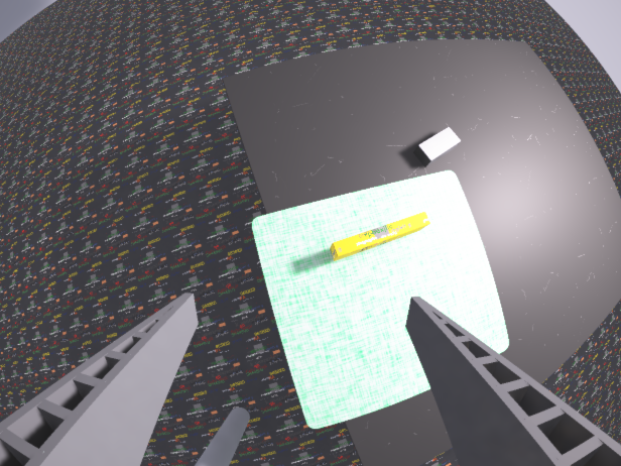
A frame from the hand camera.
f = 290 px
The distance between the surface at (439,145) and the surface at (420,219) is 16.7 centimeters.
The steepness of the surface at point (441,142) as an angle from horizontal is 0 degrees.
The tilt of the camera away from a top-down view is 14 degrees.
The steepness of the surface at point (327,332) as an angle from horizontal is 0 degrees.
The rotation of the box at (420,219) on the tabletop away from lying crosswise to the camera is 19 degrees.
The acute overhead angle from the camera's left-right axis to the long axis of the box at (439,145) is 34 degrees.
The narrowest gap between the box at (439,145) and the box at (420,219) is 10.8 centimeters.
